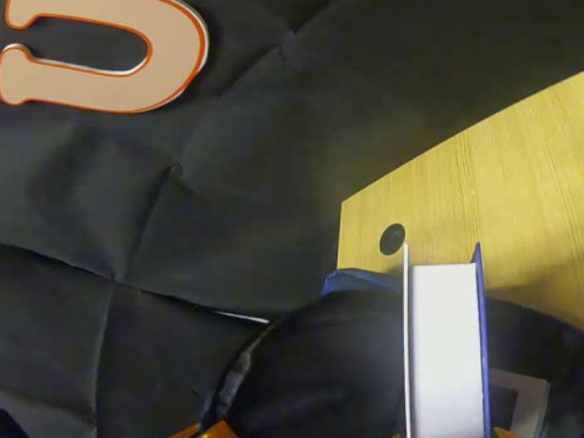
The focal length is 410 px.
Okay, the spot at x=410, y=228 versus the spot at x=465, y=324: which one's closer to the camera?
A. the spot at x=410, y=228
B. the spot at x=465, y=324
B
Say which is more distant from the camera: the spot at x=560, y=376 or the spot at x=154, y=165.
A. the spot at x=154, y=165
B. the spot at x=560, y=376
A
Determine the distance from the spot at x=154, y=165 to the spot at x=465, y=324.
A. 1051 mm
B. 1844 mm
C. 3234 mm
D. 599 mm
D
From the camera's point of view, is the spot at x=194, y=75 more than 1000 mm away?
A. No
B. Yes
A
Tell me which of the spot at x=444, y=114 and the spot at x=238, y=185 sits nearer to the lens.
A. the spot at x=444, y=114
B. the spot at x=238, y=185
A
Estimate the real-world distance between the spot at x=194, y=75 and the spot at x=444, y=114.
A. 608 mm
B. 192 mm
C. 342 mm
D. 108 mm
C
